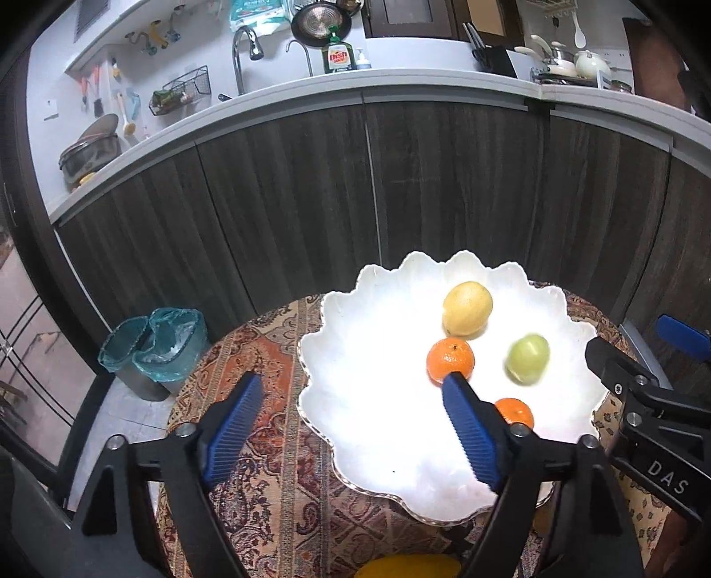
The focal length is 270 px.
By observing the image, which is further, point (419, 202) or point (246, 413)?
point (419, 202)

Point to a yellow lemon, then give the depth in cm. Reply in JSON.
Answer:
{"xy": [467, 308], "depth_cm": 26.4}

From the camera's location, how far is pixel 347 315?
0.284m

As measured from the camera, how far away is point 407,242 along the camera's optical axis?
2.211 ft

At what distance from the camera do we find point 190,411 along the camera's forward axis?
25.4cm

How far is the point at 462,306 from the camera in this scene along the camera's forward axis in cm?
26.7

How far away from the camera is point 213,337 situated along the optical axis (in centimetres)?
89.5

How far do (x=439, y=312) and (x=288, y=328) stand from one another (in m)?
0.190

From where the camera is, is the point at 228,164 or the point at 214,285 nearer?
the point at 228,164

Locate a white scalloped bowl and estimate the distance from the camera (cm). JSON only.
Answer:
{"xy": [355, 400], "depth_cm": 23.8}

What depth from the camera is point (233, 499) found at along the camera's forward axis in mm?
178

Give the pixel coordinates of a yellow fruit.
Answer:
[409, 566]

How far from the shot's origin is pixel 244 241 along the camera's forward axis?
668 millimetres

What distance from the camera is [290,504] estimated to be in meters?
0.178

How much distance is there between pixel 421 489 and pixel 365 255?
597mm

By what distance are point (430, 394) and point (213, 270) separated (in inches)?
27.51

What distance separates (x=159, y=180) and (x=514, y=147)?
0.899m

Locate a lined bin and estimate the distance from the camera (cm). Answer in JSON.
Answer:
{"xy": [155, 351], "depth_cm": 71.7}

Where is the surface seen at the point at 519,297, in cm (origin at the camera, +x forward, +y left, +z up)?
(27.3, -19.1, 0.6)

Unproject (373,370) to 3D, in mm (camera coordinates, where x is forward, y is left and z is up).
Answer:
(268, -21, -68)

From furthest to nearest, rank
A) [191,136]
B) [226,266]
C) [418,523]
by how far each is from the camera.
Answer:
[226,266]
[191,136]
[418,523]

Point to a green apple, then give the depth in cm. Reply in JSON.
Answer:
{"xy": [527, 359], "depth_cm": 21.0}
